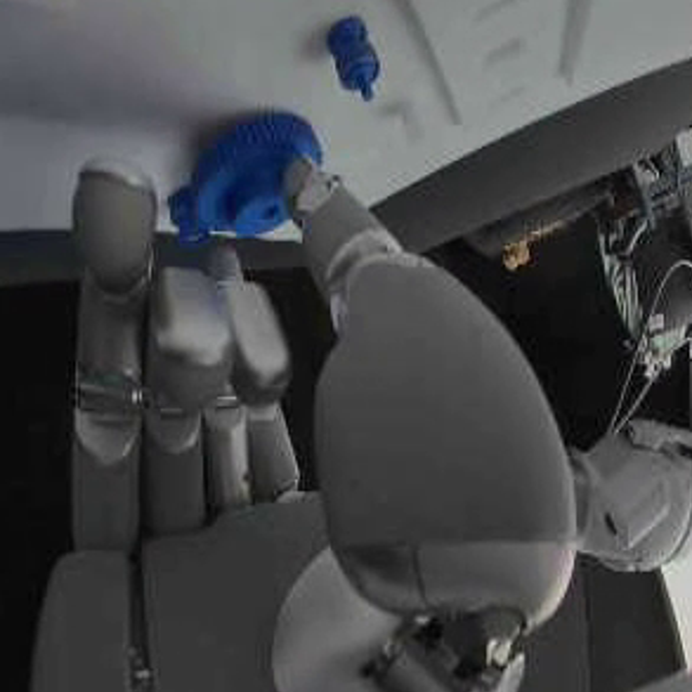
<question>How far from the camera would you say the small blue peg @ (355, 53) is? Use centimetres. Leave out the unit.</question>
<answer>8.2</answer>
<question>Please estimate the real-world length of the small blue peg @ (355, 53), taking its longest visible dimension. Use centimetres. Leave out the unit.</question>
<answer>2.3</answer>
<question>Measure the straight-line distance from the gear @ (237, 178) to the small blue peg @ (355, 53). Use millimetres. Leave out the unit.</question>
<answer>62</answer>
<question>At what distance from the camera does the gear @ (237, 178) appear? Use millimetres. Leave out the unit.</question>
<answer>123</answer>
